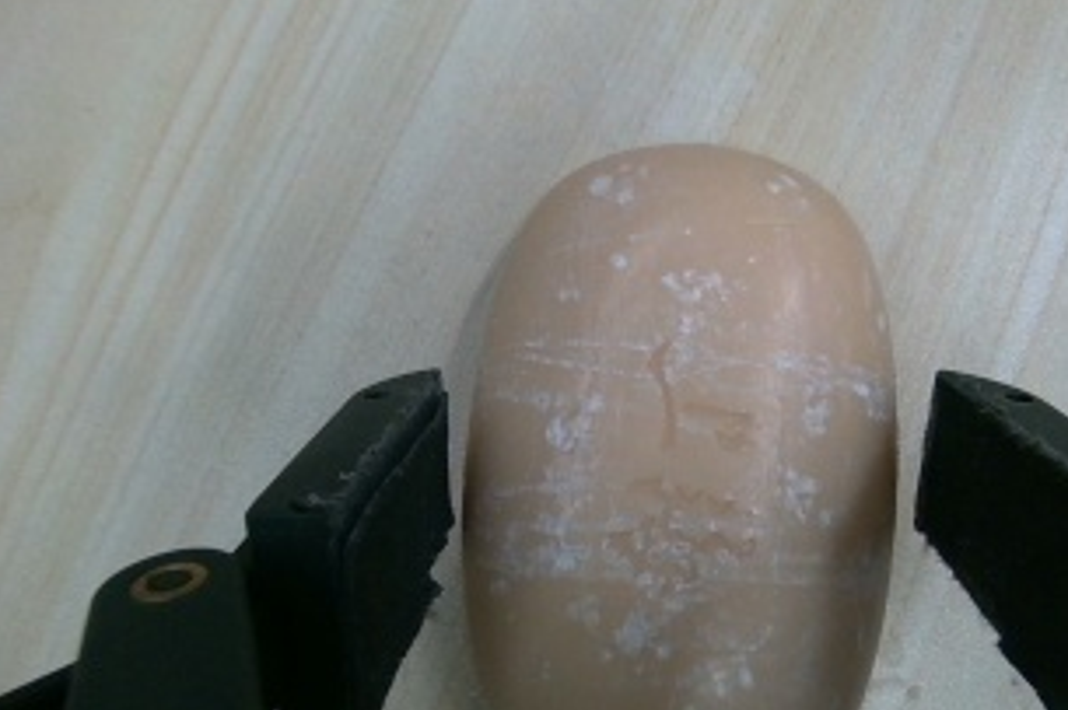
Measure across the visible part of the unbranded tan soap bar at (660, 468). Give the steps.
Physical size ≈ 4.8 cm
Endpoints: (467, 468), (894, 468)
Size in the image = 894 - 467 = 427 px
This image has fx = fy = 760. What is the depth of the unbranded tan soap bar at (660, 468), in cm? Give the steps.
Distance = focal length · physical size / size in the image = 760 · 4.8 / 427 = 8.5 cm
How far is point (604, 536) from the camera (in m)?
0.078
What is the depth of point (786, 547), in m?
0.078
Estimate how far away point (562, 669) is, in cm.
7.8
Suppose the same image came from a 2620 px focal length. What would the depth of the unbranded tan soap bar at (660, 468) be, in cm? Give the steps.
Distance = focal length · physical size / size in the image = 2620 · 4.8 / 427 = 29.5 cm
